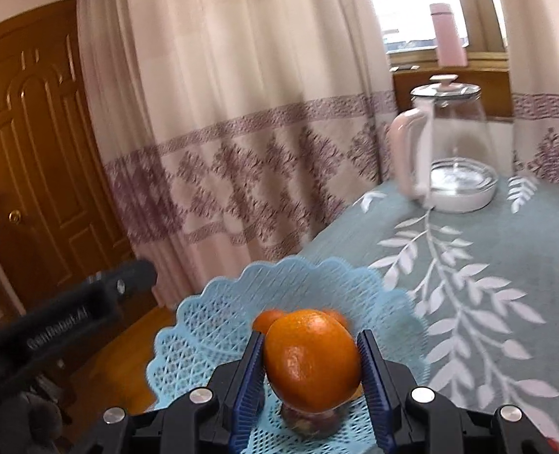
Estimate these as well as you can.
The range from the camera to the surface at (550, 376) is 144 mm.
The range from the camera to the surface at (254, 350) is 100 mm.
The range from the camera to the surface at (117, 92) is 1179 mm.
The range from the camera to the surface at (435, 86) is 379 mm.
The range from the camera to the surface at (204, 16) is 688 mm.
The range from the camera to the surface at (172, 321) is 1579 mm.
